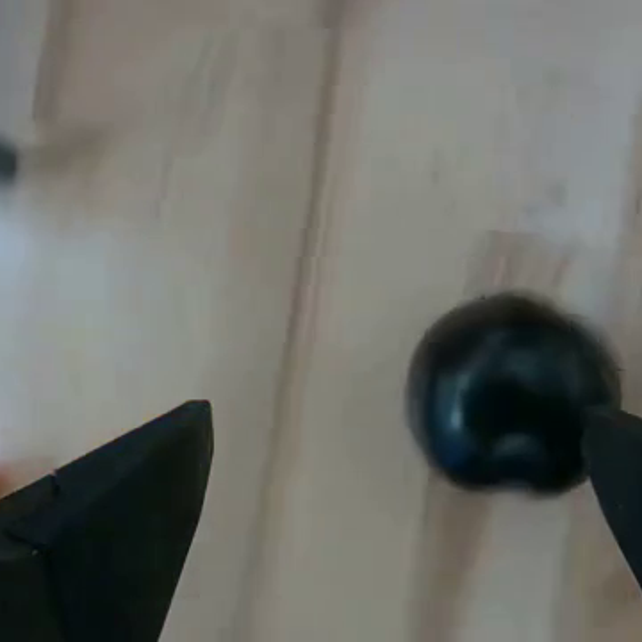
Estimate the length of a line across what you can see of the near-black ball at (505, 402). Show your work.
Real size ~ 5.4 cm
Edges: (467, 486), (550, 306)
Size in the image = sqrt((550 - 467)**2 + (486 - 306)**2) = 198 px
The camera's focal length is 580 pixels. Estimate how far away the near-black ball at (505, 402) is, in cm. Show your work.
Distance from the camera = focal length * real size / size in the image = 580 * 5.4 / 198 = 15.8 cm
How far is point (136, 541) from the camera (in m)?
0.076
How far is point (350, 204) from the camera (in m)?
0.197
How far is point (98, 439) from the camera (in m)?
0.214
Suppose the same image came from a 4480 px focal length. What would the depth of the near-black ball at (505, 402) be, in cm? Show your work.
Distance from the camera = focal length * real size / size in the image = 4480 * 5.4 / 198 = 122.2 cm
